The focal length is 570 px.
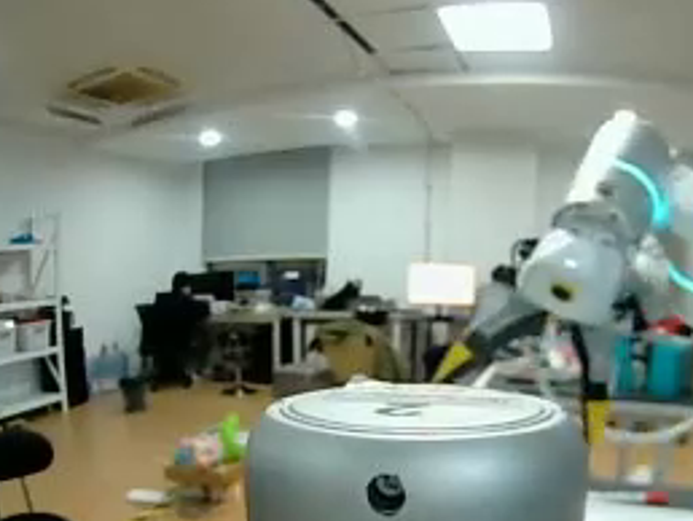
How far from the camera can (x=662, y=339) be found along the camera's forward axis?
4.817ft

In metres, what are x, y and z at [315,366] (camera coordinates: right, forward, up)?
(-0.270, 4.868, -0.910)

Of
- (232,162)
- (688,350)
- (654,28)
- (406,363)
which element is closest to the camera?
(688,350)

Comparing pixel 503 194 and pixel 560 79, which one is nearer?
pixel 560 79

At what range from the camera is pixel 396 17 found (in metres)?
3.189

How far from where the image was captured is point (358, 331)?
3901 millimetres

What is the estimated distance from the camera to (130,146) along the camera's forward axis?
17.653 feet

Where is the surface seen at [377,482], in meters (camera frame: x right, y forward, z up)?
(0.003, 0.064, -0.026)

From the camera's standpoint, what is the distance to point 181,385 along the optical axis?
219.10 inches

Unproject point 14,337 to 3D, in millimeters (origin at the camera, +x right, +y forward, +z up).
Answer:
(-2762, 4147, -437)

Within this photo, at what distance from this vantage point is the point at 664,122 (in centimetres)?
408.9

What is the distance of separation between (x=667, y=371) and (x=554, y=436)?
1.657m

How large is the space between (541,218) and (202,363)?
357.3 cm

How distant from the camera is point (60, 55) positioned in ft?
10.710

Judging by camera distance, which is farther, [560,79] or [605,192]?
[560,79]

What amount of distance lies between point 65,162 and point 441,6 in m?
3.639

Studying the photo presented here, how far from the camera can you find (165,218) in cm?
595.3

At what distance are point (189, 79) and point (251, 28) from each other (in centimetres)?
95.7

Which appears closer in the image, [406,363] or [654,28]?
[654,28]

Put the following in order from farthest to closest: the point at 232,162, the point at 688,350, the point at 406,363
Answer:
the point at 232,162 → the point at 406,363 → the point at 688,350

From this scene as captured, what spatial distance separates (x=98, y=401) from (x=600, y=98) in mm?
4937

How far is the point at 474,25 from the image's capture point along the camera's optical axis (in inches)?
124.14

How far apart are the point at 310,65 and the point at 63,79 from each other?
179.4 centimetres
